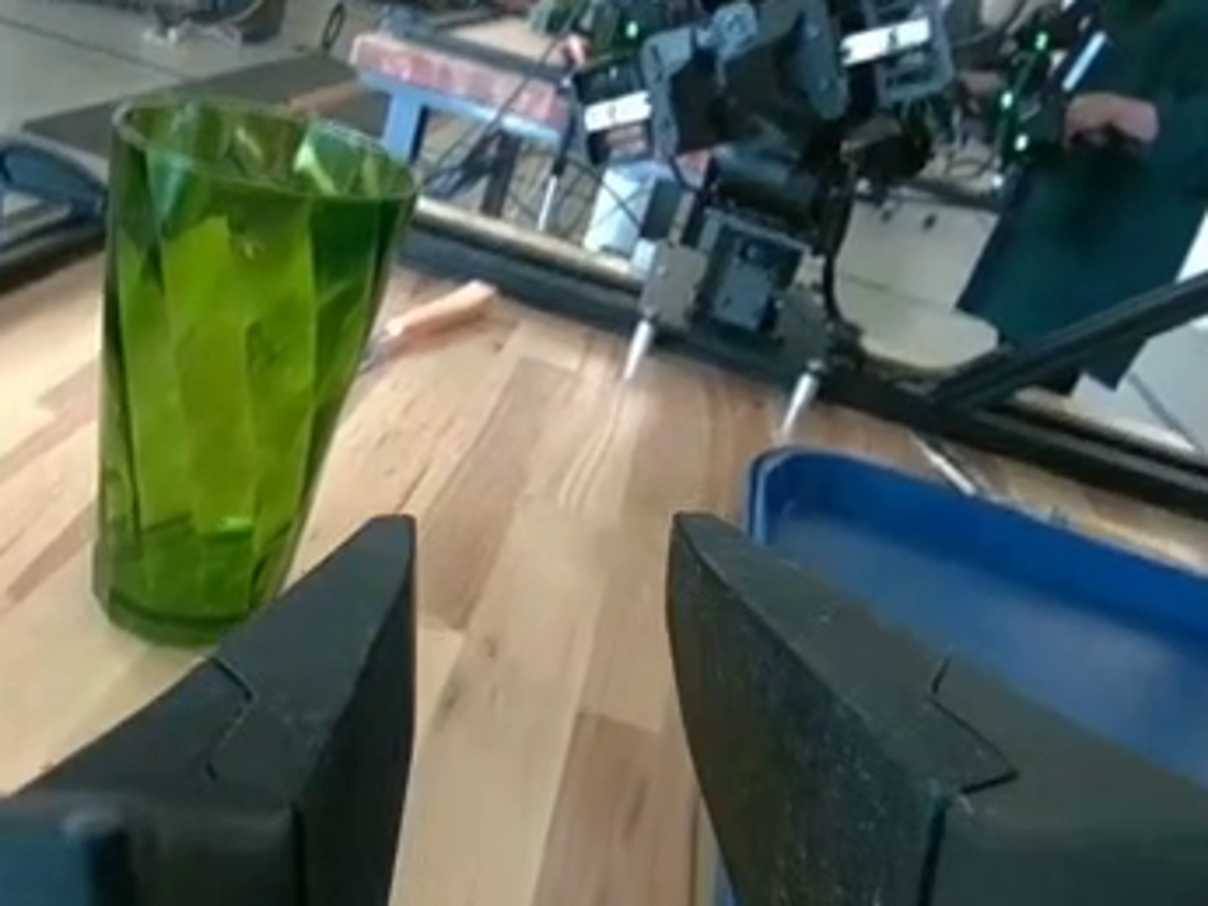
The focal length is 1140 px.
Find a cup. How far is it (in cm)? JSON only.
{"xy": [260, 201], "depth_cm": 29.7}
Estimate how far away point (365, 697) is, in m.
0.07
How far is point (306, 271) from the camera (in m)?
0.31
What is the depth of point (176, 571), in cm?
35.4
